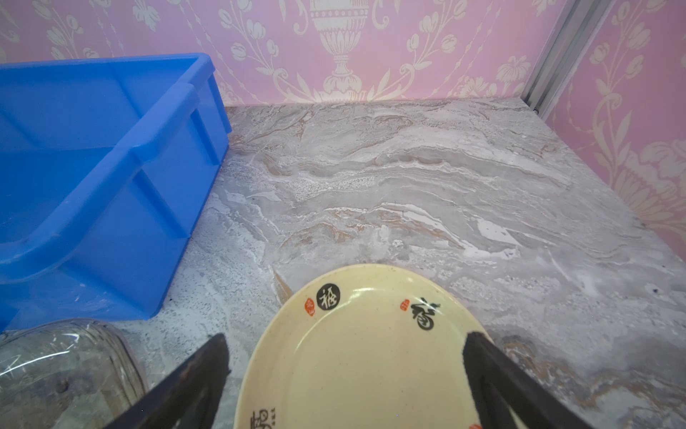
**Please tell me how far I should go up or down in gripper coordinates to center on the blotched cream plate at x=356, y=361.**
6.6 centimetres down

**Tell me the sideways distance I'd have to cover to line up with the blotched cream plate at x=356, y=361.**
0.8 centimetres right

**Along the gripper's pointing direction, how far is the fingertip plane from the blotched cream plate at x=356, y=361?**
3.8 centimetres

